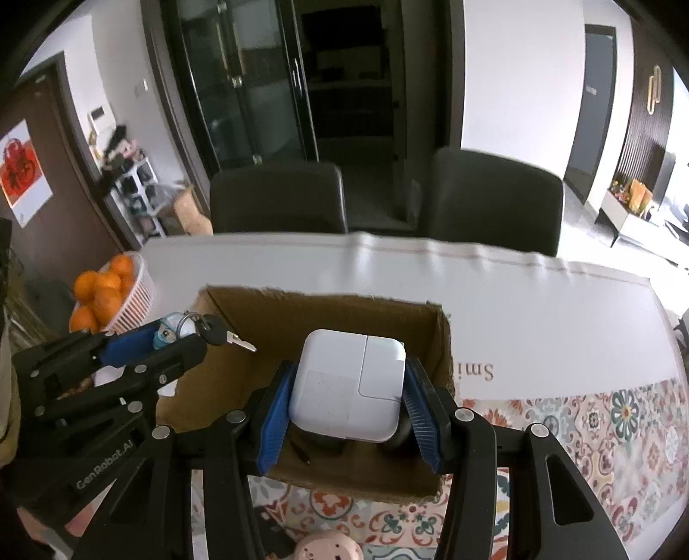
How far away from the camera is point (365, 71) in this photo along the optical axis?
2.009 m

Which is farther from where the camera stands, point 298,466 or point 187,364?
point 298,466

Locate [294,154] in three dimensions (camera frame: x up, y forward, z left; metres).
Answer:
(0.784, 1.301, 0.296)

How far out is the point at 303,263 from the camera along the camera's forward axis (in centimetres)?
47.3

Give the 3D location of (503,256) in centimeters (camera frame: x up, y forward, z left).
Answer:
(7.5, 43.4, -29.1)

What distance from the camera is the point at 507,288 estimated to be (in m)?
0.392

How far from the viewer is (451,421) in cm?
7.4

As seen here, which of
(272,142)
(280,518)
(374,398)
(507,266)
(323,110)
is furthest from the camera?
(323,110)

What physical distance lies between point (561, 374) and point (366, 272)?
0.360 metres

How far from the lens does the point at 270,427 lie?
7.6 centimetres

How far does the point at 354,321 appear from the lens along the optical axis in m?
0.233

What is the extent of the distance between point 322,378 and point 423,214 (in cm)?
61.2

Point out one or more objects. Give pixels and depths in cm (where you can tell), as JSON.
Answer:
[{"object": "patterned cloth", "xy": [603, 431]}, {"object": "white square power adapter", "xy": [349, 388], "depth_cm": 9.8}, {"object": "key", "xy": [235, 340]}, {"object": "box", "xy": [327, 310], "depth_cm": 22.7}, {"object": "white sheet", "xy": [517, 310], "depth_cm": 36.3}]

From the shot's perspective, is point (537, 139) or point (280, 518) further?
point (537, 139)

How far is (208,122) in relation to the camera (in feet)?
3.800

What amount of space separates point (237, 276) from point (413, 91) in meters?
1.244

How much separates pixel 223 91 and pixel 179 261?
1167mm

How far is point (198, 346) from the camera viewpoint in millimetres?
136
